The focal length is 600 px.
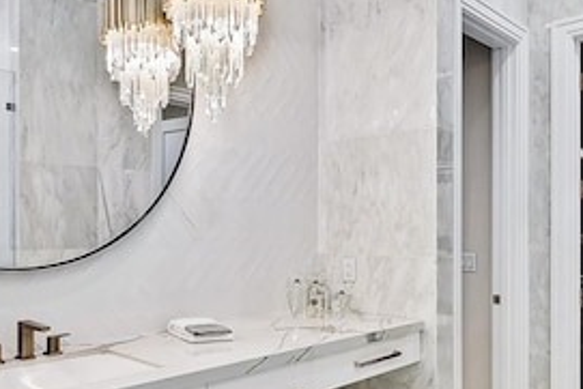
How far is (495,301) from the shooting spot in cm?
350

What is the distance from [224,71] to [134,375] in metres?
1.09

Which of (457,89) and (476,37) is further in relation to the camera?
(476,37)

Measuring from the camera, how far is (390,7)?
287 cm

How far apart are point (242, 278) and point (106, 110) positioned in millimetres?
944

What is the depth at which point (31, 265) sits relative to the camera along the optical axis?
1.81m

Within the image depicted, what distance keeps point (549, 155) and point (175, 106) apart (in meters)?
2.13

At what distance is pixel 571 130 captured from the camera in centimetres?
344

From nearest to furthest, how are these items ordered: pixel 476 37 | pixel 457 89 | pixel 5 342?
1. pixel 5 342
2. pixel 457 89
3. pixel 476 37

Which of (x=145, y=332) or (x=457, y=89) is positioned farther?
(x=457, y=89)

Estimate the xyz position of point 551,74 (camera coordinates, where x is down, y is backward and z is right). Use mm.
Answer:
(-617, -3474, 1327)

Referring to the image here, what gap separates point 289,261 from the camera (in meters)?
2.84

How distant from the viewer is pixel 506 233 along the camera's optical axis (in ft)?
11.3

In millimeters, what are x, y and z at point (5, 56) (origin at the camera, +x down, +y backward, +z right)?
(-429, -1793, -900)

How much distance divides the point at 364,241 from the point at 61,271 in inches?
57.6

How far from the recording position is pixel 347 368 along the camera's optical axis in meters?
2.25

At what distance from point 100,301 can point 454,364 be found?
5.18 feet

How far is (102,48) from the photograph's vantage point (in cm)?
208

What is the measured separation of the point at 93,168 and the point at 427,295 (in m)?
1.51

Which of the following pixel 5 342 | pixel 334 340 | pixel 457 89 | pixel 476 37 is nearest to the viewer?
pixel 5 342

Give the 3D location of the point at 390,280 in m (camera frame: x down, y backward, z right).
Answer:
(0.40, -2.79, 0.42)

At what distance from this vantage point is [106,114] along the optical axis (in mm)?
2086

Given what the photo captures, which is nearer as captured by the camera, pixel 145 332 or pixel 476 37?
pixel 145 332
